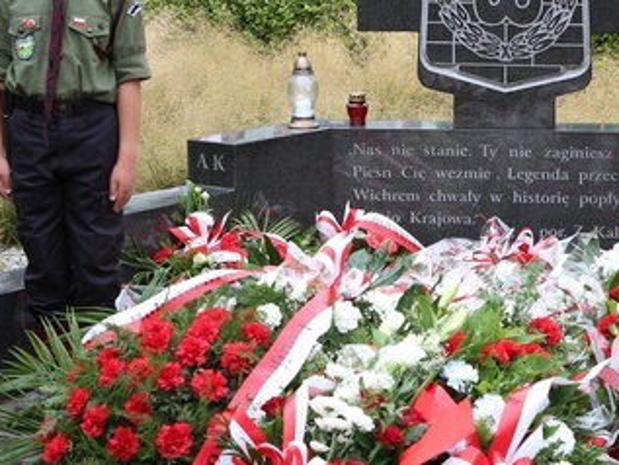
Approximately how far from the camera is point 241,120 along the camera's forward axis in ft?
28.8

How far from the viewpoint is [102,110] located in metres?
5.16

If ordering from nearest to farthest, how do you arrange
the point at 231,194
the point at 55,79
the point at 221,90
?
the point at 55,79 → the point at 231,194 → the point at 221,90

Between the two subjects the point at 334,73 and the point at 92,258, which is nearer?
the point at 92,258

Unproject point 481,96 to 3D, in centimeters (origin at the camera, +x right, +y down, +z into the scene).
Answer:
(79, -63, 666)

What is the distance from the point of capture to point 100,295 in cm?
543

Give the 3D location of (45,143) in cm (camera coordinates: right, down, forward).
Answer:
(-91, -31, 515)

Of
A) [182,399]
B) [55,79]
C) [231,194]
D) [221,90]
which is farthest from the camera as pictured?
[221,90]

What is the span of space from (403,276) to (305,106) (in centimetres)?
199

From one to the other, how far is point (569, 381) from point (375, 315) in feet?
2.33

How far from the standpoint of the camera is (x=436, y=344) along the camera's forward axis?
169 inches

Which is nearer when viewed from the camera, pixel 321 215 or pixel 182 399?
pixel 182 399

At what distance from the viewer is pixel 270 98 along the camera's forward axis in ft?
29.7

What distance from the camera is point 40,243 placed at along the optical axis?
5.31m

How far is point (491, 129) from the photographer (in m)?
6.59

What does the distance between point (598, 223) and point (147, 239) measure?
200 centimetres

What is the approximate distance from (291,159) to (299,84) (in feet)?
1.44

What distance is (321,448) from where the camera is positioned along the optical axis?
3.88 m

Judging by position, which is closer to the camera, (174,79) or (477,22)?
(477,22)

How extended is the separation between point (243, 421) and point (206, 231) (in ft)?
6.19

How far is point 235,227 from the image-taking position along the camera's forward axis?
619 cm

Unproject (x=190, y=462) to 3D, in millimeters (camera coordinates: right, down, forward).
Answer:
(-321, 627, 4097)

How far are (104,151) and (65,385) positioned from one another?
1.06 metres
